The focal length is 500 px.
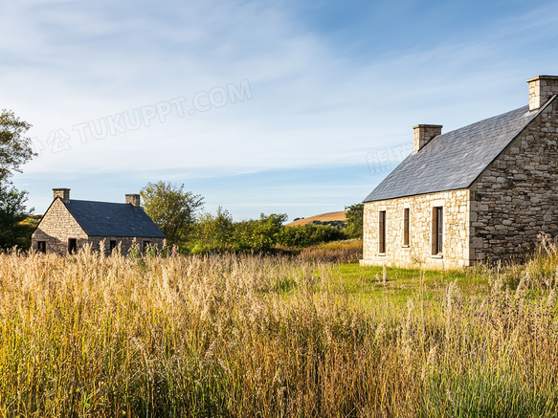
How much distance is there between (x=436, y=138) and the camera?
73.6 feet

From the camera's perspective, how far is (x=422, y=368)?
11.4 feet

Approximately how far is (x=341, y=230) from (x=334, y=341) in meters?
34.6

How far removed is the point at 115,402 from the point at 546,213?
1542cm

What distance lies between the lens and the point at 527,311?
4726mm

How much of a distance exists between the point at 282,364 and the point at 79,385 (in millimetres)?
1437

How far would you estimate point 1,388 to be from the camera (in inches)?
135

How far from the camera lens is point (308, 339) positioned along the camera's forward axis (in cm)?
454

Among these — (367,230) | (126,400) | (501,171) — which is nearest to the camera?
(126,400)

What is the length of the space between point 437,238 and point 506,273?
17.7 ft

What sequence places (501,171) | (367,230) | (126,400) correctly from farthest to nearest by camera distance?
(367,230), (501,171), (126,400)

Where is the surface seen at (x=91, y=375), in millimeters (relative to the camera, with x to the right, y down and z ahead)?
(-1296, 1153, 3537)

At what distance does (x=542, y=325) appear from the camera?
442 cm

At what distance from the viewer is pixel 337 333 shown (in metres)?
4.74

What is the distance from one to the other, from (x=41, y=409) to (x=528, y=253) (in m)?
15.1

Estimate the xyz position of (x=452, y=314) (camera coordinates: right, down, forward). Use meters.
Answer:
(1.66, 1.01, 4.77)

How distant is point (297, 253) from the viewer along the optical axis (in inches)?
1129

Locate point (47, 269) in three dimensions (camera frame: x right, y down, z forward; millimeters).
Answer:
(-3038, 793, 6736)

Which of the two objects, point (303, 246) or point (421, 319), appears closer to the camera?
point (421, 319)

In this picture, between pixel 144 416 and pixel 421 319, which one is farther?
pixel 421 319

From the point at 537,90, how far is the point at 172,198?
3618 cm

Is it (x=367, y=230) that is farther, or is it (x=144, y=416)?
(x=367, y=230)

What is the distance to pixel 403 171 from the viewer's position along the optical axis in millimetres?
21842
